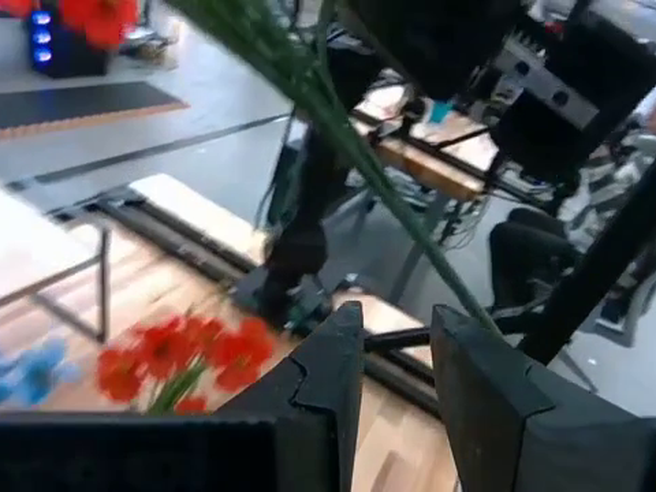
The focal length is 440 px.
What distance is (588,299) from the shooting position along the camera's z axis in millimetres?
461

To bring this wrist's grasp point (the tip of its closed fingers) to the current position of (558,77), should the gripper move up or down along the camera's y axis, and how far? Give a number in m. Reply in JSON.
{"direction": "up", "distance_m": 0.089}

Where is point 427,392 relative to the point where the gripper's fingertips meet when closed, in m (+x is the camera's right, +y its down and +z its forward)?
(0.132, 0.203, 0.550)

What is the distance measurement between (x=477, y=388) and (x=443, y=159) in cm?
170.1

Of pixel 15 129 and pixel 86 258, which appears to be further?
pixel 15 129

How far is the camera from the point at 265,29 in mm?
125

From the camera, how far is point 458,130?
6.260 feet

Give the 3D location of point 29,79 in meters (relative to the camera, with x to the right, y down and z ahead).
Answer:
(-1.921, -1.073, 3.000)

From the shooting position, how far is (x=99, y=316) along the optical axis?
2.041 ft

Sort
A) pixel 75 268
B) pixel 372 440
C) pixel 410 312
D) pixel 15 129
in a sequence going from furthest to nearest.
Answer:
pixel 15 129 > pixel 410 312 > pixel 372 440 > pixel 75 268

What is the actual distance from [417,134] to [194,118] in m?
2.115

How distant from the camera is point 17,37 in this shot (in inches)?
135.46

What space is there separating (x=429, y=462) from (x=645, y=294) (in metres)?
1.636

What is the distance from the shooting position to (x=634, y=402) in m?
2.151

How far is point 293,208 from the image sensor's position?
62.9 cm

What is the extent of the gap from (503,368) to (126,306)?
667 millimetres

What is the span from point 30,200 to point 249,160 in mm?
2537

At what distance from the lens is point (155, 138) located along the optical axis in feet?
9.423

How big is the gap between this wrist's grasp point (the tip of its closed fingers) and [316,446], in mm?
59

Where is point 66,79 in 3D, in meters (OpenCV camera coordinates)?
(-1.776, -1.133, 3.148)

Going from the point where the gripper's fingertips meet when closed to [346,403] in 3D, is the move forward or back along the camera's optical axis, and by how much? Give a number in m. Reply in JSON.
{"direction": "back", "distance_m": 0.033}

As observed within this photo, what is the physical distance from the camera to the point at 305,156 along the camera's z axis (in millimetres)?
590

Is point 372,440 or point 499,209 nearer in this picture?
point 372,440

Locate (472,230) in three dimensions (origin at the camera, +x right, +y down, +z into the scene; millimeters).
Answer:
(1032, -113, 3090)

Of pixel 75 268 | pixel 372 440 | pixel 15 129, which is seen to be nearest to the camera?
pixel 75 268

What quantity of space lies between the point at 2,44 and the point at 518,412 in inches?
165.97

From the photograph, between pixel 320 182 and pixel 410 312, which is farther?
pixel 410 312
